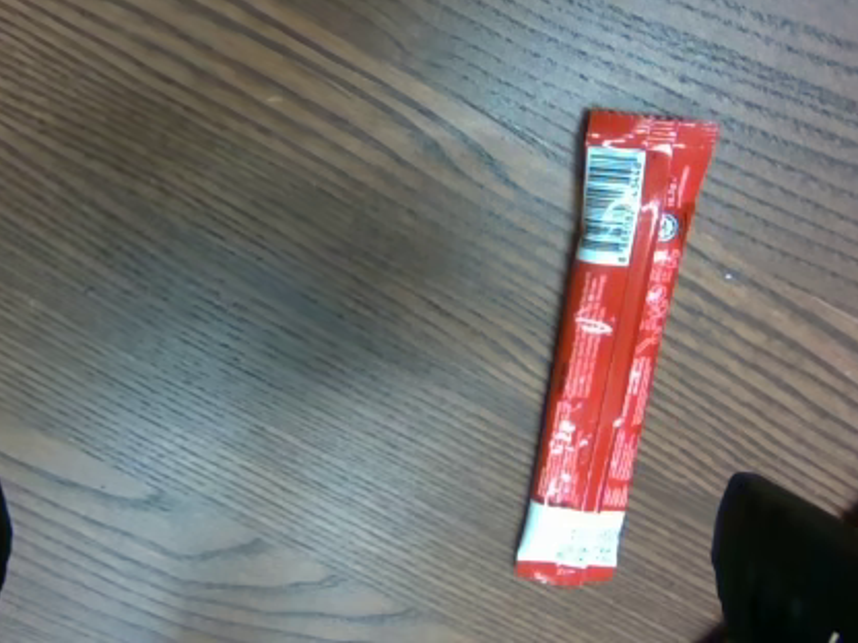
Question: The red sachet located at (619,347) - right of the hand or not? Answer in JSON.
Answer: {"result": true}

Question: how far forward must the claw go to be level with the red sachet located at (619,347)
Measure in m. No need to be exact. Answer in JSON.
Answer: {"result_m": 0.10}

